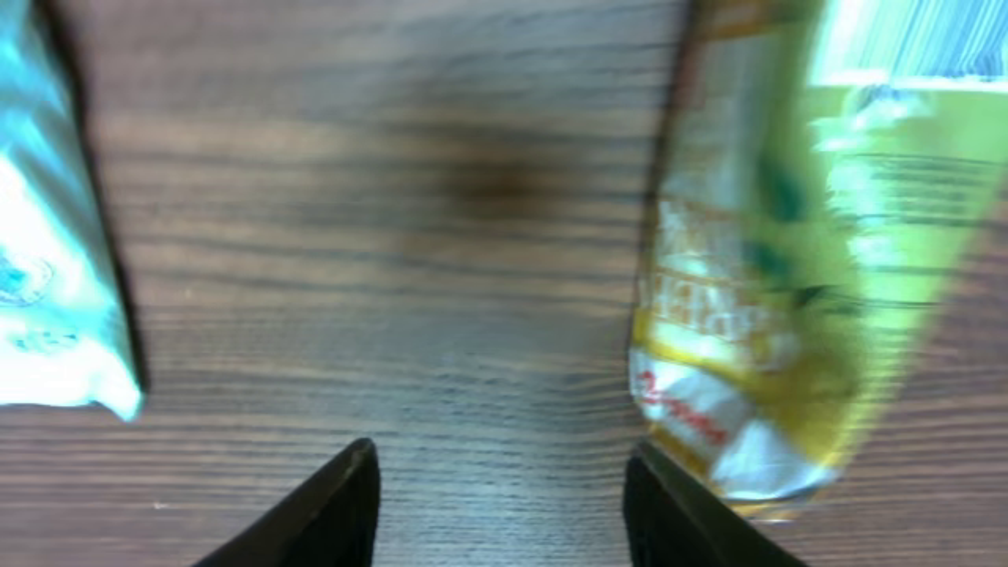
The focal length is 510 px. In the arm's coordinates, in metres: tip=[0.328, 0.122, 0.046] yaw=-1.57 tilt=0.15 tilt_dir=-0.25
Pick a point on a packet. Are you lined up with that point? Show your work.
Packet: pixel (65, 337)
Spot straight below the gripper: (492, 353)
Gap right in the picture ≈ -0.105 m
Gap up in the picture ≈ 0.012 m
Picture right, in the arm's axes = (cos(yaw), sin(yaw)) = (cos(-1.57), sin(-1.57)) = (0.001, -1.000)
Picture up, in the arm's axes = (-sin(yaw), cos(yaw)) = (1.000, 0.001)
Move = gap right × picture right + gap up × picture up = -0.105 × (0.001, -1.000) + 0.012 × (1.000, 0.001) = (0.012, 0.105) m
Goal = tip + move = (0.328, 0.122) + (0.012, 0.105) = (0.340, 0.227) m
Distance to move = √(0.012² + 0.105²) = 0.106 m
Lined up (within 0.02 m)? 0.106 ≥ 0.02, so no
